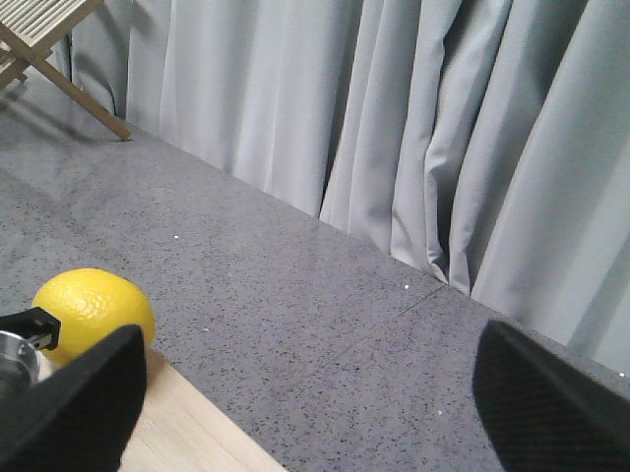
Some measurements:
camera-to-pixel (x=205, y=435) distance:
29.2 cm
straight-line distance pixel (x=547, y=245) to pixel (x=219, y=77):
51.5 cm
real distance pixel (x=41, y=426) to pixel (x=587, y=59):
47.0 cm
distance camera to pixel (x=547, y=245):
48.8 cm
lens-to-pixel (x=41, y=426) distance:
7.3 cm
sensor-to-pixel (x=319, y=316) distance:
45.7 cm
